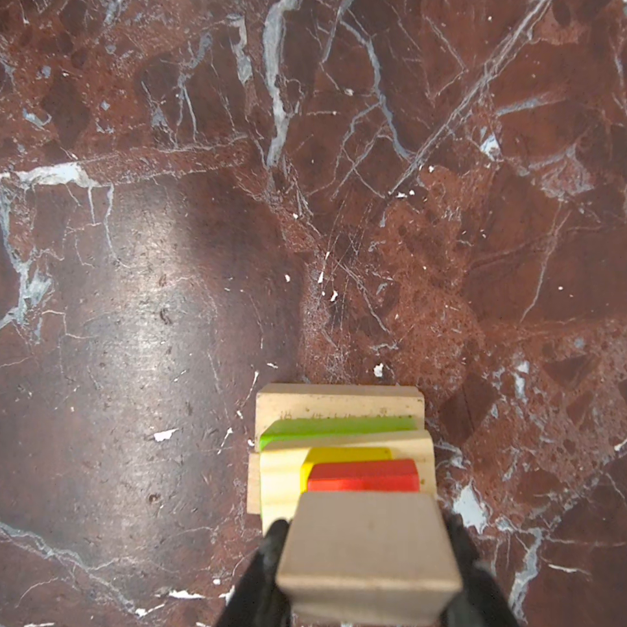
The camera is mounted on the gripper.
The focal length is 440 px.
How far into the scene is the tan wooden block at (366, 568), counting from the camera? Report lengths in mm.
74
